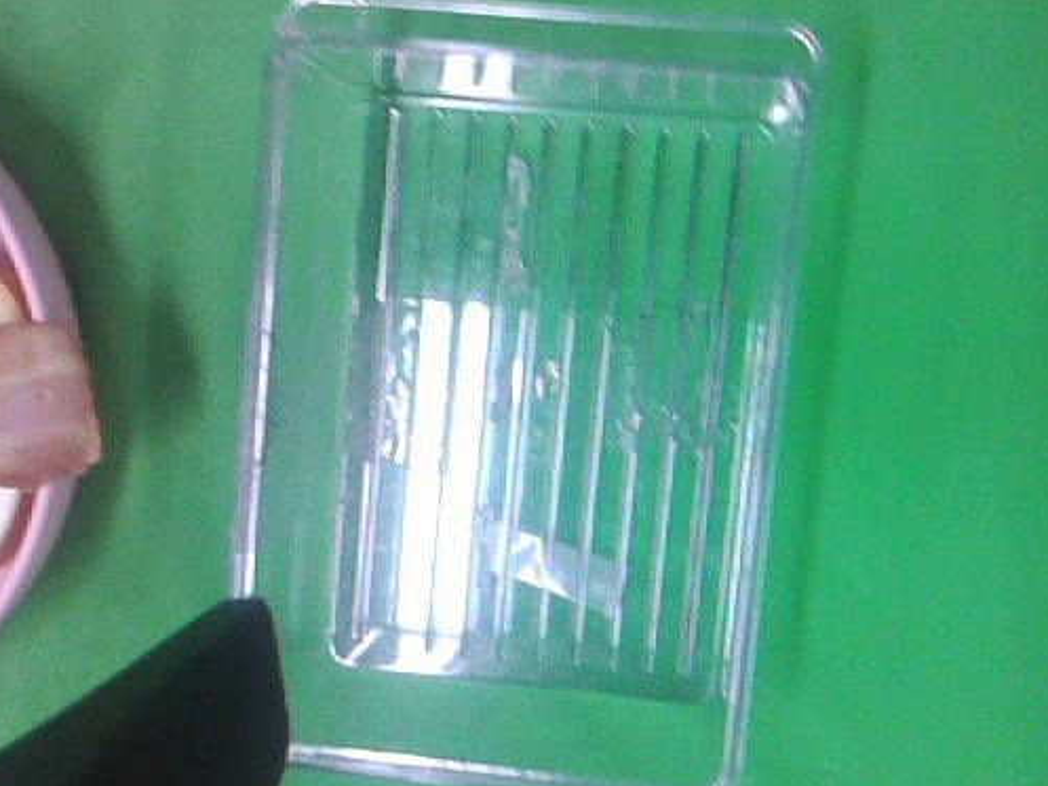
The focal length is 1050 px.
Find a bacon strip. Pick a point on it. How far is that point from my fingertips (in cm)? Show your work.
Where the fingertips would meet: at (657, 656), depth: about 12.0 cm
Bacon strip: at (39, 424), depth: about 27.8 cm
Forward = object depth - fingertip depth = 27.8 - 12.0 = 15.8 cm
Right of the fingertips: about -16.1 cm
Down from the fingertips: about -2.0 cm
Total distance = sqrt(forward^2 + right^2 + down^2) = sqrt(15.8^2 + (-16.1)^2 + (-2.0)^2) = 22.6 cm
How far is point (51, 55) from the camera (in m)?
0.306
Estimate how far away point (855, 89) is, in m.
0.290
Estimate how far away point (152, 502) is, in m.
0.318
